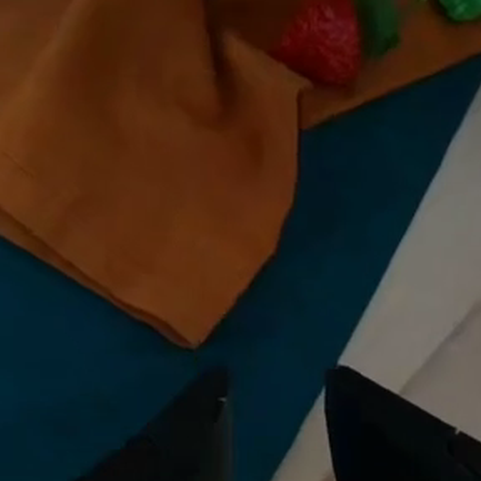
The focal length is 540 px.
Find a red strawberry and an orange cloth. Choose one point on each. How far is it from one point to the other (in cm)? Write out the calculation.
Red strawberry: pixel (318, 50), depth ~ 19.4 cm
Orange cloth: pixel (91, 112), depth ~ 18.7 cm
Difference in the image plane ~ 8.4 cm
Depth difference = 19.4 - 18.7 = 0.7 cm
Straight-line distance = sqrt(difference in the image plane**2 + depth difference**2) = sqrt(8.4**2 + 0.7**2) = 8.4 cm
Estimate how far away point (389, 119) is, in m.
0.213
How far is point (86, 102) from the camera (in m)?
0.186
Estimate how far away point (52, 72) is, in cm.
18.0
